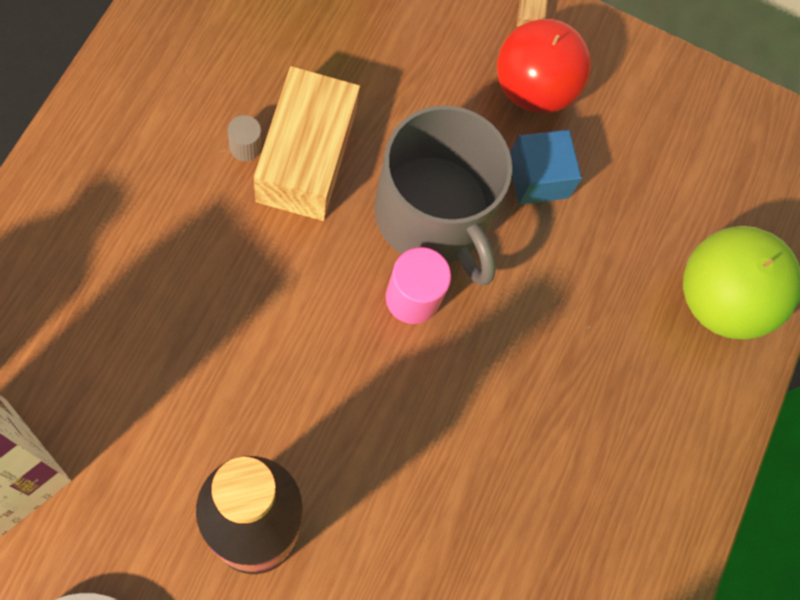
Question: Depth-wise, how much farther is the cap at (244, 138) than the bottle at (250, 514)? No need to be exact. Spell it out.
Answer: Twenty-eight centimetres.

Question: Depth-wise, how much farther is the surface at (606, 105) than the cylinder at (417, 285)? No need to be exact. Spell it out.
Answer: Twelve centimetres.

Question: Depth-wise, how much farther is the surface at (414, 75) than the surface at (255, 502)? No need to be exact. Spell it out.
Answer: Thirty-four centimetres.

